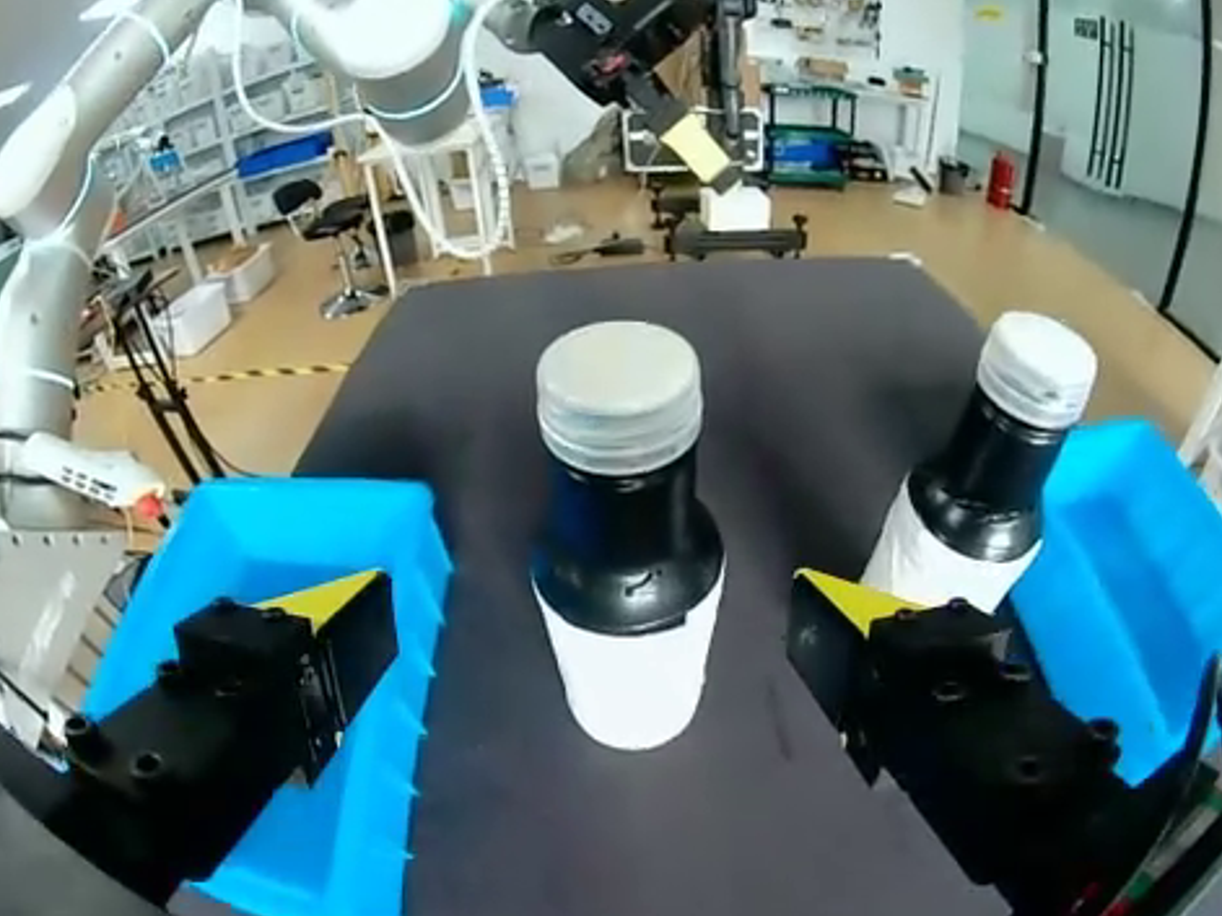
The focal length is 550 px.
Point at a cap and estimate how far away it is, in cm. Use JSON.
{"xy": [621, 385], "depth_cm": 12.0}
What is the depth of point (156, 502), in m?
0.393
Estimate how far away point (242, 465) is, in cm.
146.7
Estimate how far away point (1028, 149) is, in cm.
304.0
